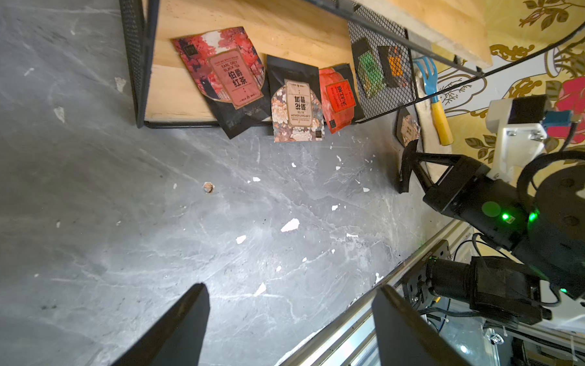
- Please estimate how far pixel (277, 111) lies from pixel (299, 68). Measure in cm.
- Roughly 6.5 centimetres
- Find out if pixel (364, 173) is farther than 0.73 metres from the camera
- No
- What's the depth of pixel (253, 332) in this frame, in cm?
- Roughly 22.2 centimetres
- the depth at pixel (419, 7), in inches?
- Roughly 4.5 inches
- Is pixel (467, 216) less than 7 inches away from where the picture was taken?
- No
